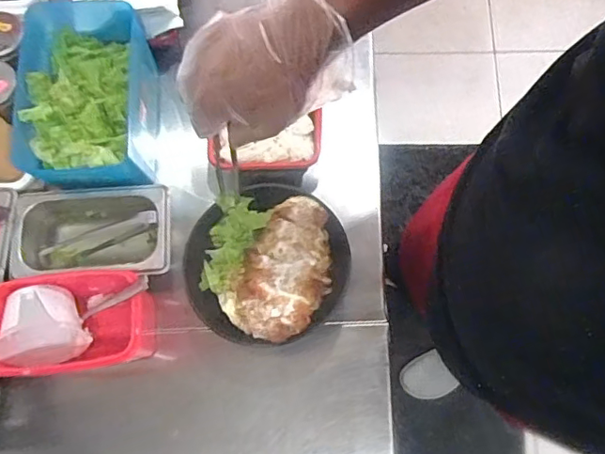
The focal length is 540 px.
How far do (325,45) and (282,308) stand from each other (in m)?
0.294

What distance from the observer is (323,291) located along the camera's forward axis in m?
0.625

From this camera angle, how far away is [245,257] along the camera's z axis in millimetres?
639

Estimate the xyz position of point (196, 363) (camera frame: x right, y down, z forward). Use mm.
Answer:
(-125, 167, 673)

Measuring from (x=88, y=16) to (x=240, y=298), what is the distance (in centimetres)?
39.4

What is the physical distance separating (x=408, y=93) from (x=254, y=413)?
4.285 ft

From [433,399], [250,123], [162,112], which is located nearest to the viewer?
[250,123]

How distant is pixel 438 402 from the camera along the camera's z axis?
1.385 m

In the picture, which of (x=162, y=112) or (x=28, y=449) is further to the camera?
(x=162, y=112)

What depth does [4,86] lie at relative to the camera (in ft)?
2.317

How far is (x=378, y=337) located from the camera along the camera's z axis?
64.8 centimetres

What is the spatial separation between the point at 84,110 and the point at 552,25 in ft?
4.982

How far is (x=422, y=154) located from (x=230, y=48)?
1.253 m

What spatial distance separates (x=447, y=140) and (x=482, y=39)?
0.335 m

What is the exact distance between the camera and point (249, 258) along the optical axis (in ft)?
2.084

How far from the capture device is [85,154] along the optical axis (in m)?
0.647

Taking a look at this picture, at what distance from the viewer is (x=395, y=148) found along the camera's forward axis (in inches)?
65.26

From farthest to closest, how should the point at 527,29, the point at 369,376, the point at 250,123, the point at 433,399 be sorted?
the point at 527,29 > the point at 433,399 > the point at 369,376 > the point at 250,123

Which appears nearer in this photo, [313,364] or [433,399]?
[313,364]

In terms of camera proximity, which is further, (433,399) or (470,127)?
(470,127)

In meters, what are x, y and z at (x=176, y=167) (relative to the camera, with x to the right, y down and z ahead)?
(-0.168, -0.080, 0.770)

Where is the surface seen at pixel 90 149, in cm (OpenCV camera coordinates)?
(-23.4, -8.5, 65.0)

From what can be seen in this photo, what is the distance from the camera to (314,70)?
433 mm
